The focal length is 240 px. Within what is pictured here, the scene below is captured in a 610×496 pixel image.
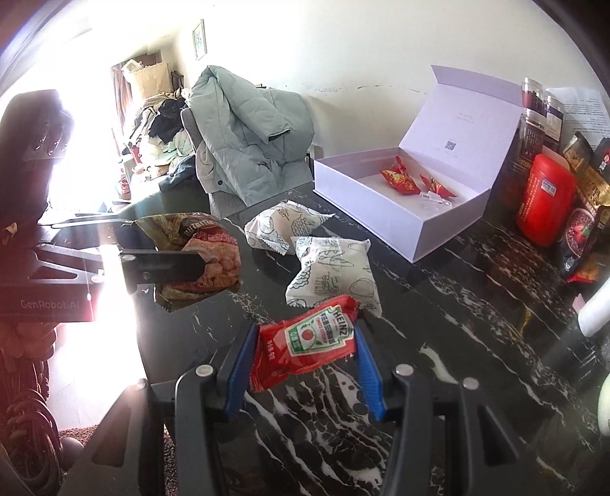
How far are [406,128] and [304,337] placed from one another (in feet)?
2.414

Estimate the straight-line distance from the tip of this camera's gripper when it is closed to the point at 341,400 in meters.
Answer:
0.079

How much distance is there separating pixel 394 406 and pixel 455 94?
59.0 centimetres

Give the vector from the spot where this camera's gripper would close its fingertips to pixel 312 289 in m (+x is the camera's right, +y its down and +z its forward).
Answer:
(0.007, -0.015, 0.066)

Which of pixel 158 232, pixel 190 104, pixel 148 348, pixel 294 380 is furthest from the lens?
pixel 190 104

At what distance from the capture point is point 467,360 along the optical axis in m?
0.163

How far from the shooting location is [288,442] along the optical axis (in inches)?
5.32

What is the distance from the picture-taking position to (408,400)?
0.061 metres

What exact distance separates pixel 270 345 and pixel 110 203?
10.024 ft

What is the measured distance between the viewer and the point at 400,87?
1.695ft

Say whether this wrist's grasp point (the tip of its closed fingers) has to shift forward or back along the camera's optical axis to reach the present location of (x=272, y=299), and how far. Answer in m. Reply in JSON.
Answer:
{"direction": "forward", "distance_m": 0.107}

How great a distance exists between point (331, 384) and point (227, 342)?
4.01 inches

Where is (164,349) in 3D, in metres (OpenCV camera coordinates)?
(-0.139, 0.086, 0.196)

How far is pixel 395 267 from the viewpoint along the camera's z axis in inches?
10.10

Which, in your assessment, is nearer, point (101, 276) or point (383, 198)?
point (101, 276)

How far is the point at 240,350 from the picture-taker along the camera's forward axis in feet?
0.302

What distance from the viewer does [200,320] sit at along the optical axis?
22.1cm

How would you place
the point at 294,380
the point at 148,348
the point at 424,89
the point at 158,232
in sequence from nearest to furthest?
the point at 158,232 → the point at 294,380 → the point at 148,348 → the point at 424,89

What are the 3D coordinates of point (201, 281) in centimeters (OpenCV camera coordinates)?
(-6.3, 1.1, 13.7)

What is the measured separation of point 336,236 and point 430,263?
12.7 centimetres

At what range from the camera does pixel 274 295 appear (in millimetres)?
240

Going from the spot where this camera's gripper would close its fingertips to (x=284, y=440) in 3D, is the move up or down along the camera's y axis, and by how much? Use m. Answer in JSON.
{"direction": "down", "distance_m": 0.093}

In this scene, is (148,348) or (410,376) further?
(148,348)

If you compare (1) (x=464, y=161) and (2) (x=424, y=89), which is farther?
(2) (x=424, y=89)

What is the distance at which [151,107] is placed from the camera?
1.577 metres

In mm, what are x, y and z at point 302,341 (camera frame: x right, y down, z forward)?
(0, 37, 110)

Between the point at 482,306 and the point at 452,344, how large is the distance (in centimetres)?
7.0
